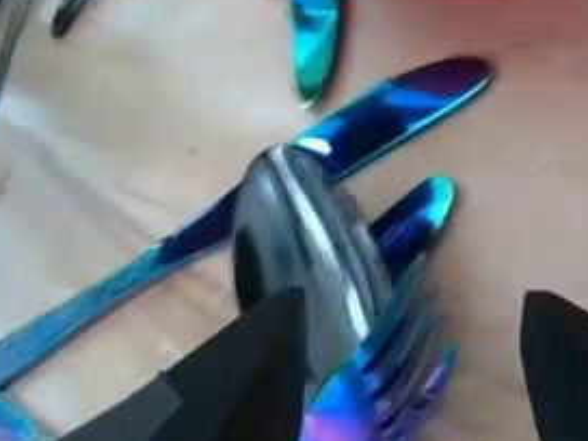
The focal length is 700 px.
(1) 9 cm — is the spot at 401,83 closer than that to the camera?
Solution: No.
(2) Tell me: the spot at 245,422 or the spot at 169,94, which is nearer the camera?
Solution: The spot at 245,422.
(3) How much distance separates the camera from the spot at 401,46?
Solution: Around 17.5 cm.
